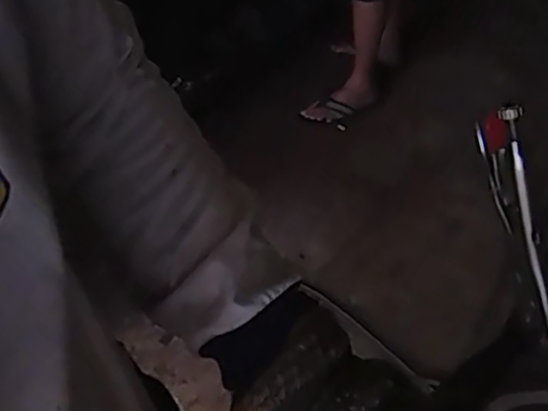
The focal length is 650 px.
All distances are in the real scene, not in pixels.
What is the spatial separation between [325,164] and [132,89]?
1.590m

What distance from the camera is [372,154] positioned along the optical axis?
1.881 m

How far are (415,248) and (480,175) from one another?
0.262m

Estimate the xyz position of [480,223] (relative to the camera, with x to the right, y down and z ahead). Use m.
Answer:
(0.520, 0.049, 1.612)

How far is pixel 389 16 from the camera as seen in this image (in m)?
1.777

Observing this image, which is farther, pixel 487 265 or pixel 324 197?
pixel 324 197

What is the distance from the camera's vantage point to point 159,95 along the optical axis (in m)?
0.382

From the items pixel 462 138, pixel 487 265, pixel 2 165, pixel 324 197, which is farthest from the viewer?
pixel 324 197

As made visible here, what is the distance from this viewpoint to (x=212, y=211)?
0.384m

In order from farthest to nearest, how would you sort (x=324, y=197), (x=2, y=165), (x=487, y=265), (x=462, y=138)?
(x=324, y=197)
(x=462, y=138)
(x=487, y=265)
(x=2, y=165)

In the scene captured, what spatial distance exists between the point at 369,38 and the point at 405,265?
2.127 feet

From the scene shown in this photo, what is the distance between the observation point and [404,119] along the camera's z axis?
183.0 cm

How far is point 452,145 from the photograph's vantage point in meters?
1.746

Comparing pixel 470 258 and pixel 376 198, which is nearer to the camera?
pixel 470 258

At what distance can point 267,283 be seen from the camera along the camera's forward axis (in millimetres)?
379

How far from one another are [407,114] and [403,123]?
27 mm

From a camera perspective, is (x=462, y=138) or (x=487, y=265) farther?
(x=462, y=138)

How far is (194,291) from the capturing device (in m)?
0.379

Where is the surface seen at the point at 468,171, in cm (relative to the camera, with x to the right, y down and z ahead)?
(51.8, -8.8, 169.9)

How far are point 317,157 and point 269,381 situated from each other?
160.4 centimetres

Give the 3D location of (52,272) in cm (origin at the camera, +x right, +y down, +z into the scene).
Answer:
(-8.4, 2.5, 26.5)

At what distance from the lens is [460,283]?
1.615 m

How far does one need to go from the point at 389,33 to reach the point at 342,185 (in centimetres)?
45.8
